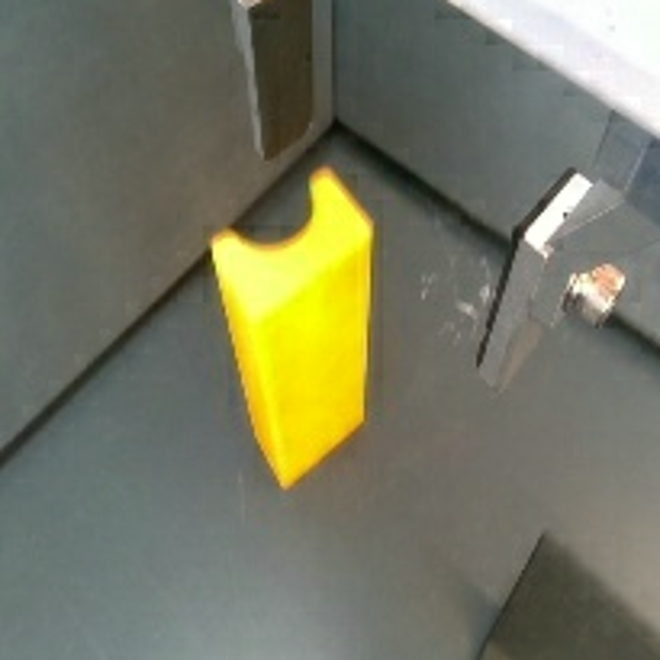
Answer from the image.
How far away does pixel (156, 307) sit from the point where this was shot? (Unit: mm) Use a full sentence.
Answer:
The scene depth at pixel (156, 307) is 283 mm.
Which lies at a shorter distance from the camera: pixel (561, 487) or pixel (201, 278)? Use a full sentence.
Answer:
Of pixel (561, 487) and pixel (201, 278), the lower depth value goes to pixel (561, 487).
Estimate the distance from the camera to pixel (288, 207). (Unit: mm) Use a full sentence.
Answer:
The distance between the lens and pixel (288, 207) is 316 mm.
